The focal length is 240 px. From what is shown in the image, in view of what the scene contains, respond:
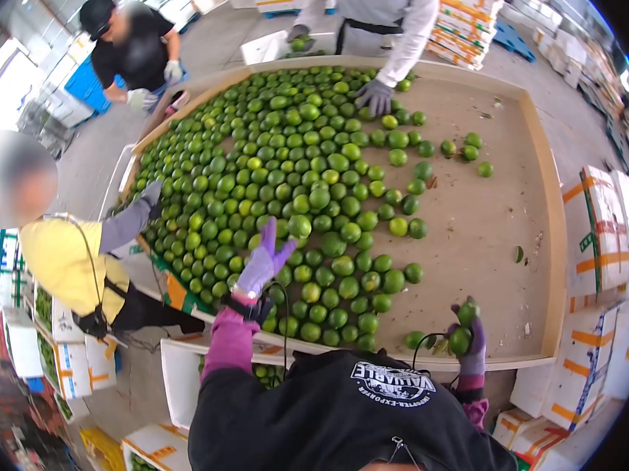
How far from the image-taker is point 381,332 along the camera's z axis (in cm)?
59.8

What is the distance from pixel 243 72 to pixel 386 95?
656 millimetres

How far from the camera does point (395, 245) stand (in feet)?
2.108

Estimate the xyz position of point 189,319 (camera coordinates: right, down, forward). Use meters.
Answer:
(-0.732, 0.508, 1.229)

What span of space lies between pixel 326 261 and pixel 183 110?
96.7cm

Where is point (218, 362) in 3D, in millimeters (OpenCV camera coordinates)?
(-161, 219, 349)

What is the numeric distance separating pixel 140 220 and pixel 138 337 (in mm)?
1435

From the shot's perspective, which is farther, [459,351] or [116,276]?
[116,276]

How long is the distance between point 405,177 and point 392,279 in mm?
314

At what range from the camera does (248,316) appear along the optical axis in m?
0.408

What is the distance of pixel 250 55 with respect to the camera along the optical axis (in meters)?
1.754

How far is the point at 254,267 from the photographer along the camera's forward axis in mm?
428

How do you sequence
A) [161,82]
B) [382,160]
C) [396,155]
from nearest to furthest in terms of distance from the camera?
1. [396,155]
2. [382,160]
3. [161,82]

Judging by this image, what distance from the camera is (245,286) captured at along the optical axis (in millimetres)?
409

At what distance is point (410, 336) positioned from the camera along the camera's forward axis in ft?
1.801

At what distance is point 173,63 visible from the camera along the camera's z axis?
0.823 meters

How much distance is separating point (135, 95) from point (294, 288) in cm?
108.7

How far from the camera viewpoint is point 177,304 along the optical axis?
0.638 metres

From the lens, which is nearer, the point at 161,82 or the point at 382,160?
the point at 382,160

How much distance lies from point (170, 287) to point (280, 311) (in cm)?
37.8

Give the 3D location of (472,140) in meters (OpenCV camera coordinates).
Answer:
(0.530, -0.307, 0.627)

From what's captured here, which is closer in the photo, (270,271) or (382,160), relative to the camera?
(270,271)

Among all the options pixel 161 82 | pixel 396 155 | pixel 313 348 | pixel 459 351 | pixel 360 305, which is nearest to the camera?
pixel 459 351
